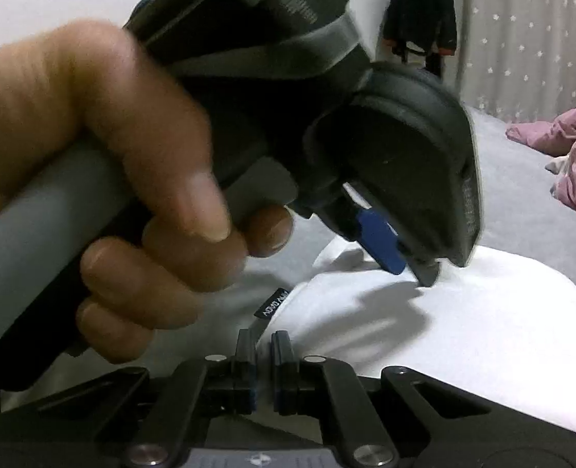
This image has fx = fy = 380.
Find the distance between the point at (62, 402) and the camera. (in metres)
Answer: 0.066m
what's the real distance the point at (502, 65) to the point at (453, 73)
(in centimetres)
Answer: 35.2cm
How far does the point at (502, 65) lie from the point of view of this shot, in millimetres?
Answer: 1997mm
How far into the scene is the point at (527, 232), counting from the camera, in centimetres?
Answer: 35.4cm
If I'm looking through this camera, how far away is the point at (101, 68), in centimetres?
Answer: 6.7cm
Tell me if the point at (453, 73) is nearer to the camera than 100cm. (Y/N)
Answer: N
